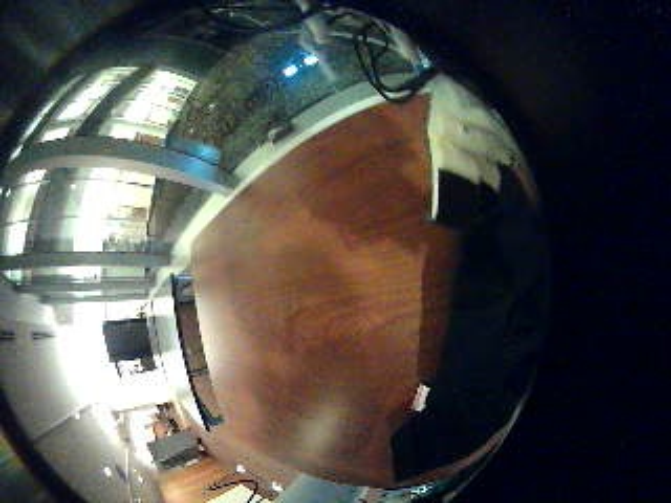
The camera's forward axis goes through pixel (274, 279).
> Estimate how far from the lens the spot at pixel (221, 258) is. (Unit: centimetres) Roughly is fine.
32 centimeters.
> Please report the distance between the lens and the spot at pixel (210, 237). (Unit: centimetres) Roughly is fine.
36 centimeters.
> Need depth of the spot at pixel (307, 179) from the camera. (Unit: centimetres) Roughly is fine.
19 centimeters.
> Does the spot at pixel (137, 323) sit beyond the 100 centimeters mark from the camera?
Yes.
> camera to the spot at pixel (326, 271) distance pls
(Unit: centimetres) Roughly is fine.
18 centimeters.
